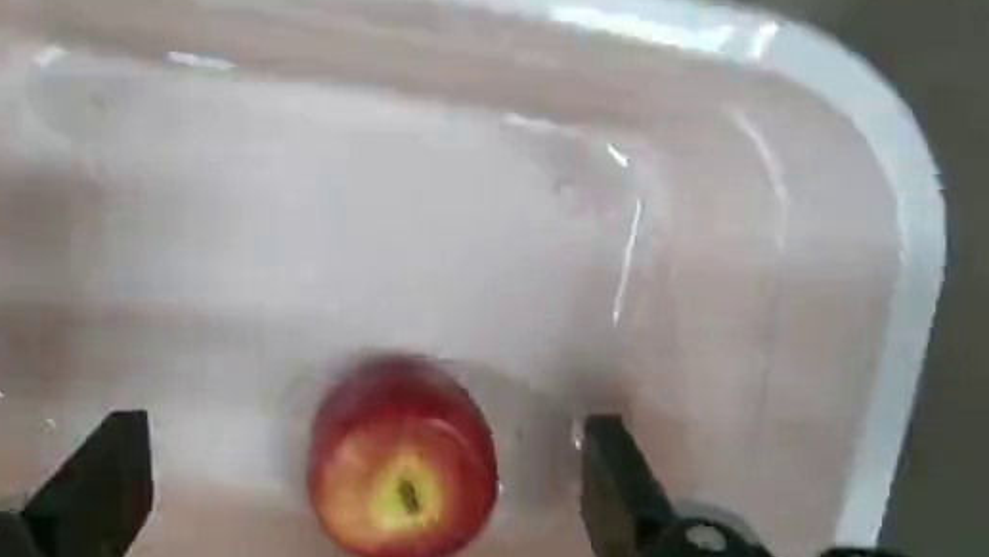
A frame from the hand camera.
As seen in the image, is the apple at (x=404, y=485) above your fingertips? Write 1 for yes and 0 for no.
0
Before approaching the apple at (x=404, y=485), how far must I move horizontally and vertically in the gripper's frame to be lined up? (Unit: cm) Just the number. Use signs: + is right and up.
(0.4, -6.8)
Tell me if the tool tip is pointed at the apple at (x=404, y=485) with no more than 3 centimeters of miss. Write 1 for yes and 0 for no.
0
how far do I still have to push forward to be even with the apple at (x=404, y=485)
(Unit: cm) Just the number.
9.8
